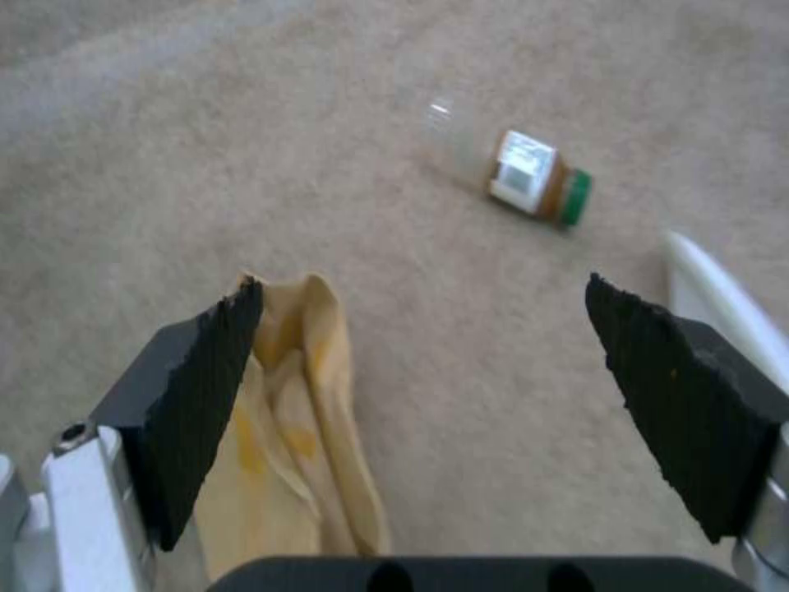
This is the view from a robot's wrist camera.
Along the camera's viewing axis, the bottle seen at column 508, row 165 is 0.377 metres out.
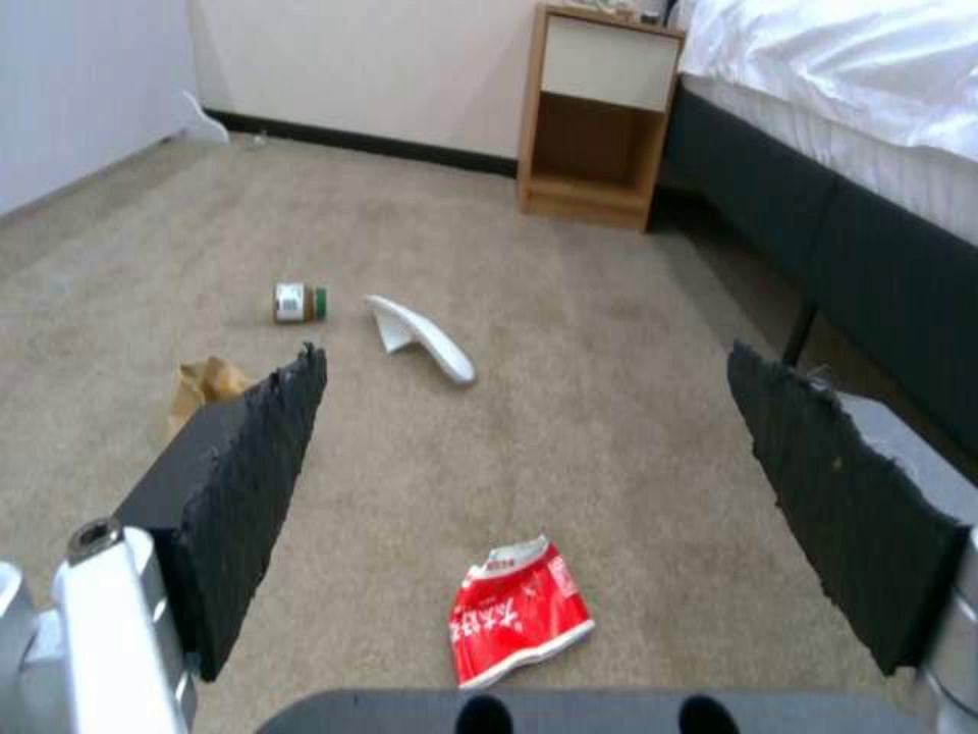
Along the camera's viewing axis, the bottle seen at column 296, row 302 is 0.902 metres out.
